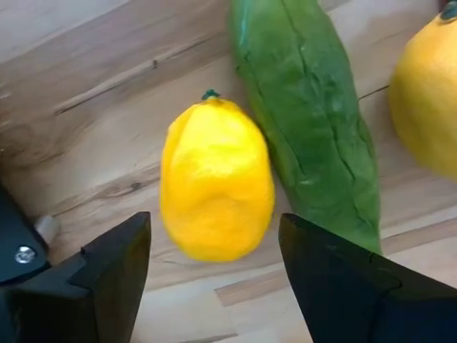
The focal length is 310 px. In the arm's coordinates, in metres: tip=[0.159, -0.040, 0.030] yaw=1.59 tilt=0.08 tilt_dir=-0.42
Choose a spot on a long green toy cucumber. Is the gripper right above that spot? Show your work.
Long green toy cucumber: pixel (311, 124)
Going straight down, the gripper lands at: (220, 206)
Gap right in the image ≈ 0.031 m
Gap up in the image ≈ 0.033 m
Image right, in the arm's axes = (cos(yaw), sin(yaw)) = (cos(1.59), sin(1.59)) = (-0.019, 1.000)
Image up, in the arm's axes = (-sin(yaw), cos(yaw)) = (-1.000, -0.019)
Move = gap right × image right + gap up × image up = 0.031 × (-0.019, 1.000) + 0.033 × (-1.000, -0.019) = (-0.034, 0.030) m
New position = tip + move = (0.159, -0.040) + (-0.034, 0.030) = (0.125, -0.010) m
Length of the move = √((-0.034)² + 0.030²) = 0.045 m
Lined up (within 0.02 m)? 0.045 ≥ 0.02, so no
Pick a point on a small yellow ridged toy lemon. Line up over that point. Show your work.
Small yellow ridged toy lemon: pixel (216, 181)
Going straight down, the gripper lands at: (220, 206)
Gap right in the image ≈ -0.002 m
Gap up in the image ≈ 0.011 m
Image right, in the arm's axes = (cos(yaw), sin(yaw)) = (cos(1.59), sin(1.59)) = (-0.019, 1.000)
Image up, in the arm's axes = (-sin(yaw), cos(yaw)) = (-1.000, -0.019)
Move = gap right × image right + gap up × image up = -0.002 × (-0.019, 1.000) + 0.011 × (-1.000, -0.019) = (-0.011, -0.002) m
New position = tip + move = (0.159, -0.040) + (-0.011, -0.002) = (0.148, -0.042) m
Length of the move = √((-0.011)² + (-0.002)²) = 0.011 m
Lined up before moving (within 0.02 m)? 0.011 < 0.02, so yes
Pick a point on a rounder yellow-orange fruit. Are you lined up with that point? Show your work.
Rounder yellow-orange fruit: pixel (449, 90)
Going straight down, the gripper lands at: (220, 206)
Gap right in the image ≈ 0.070 m
Gap up in the image ≈ 0.047 m
Image right, in the arm's axes = (cos(yaw), sin(yaw)) = (cos(1.59), sin(1.59)) = (-0.019, 1.000)
Image up, in the arm's axes = (-sin(yaw), cos(yaw)) = (-1.000, -0.019)
Move = gap right × image right + gap up × image up = 0.070 × (-0.019, 1.000) + 0.047 × (-1.000, -0.019) = (-0.048, 0.069) m
New position = tip + move = (0.159, -0.040) + (-0.048, 0.069) = (0.111, 0.029) m
Length of the move = √((-0.048)² + 0.069²) = 0.084 m
Lined up (within 0.02 m)? 0.084 ≥ 0.02, so no
